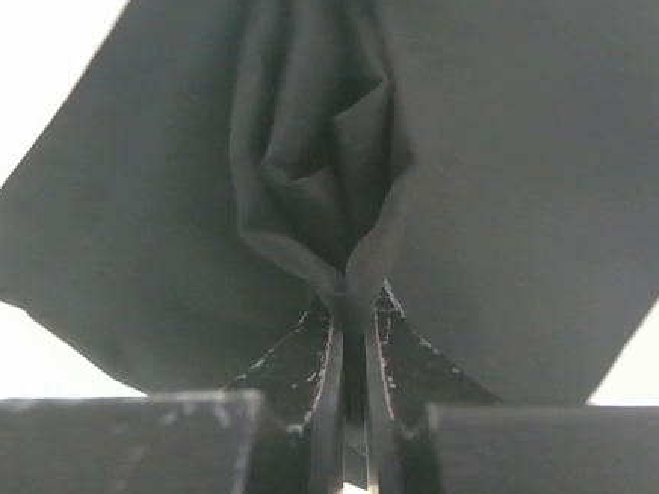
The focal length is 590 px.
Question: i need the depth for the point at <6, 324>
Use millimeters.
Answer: 208 mm

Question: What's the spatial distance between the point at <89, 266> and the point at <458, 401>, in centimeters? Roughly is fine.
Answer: 16 cm

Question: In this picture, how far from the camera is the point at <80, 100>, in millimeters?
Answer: 195 mm

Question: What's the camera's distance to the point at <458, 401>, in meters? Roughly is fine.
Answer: 0.08 m

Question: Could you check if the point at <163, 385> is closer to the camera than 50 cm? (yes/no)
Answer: yes

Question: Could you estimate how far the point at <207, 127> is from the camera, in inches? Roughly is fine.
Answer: 8 in

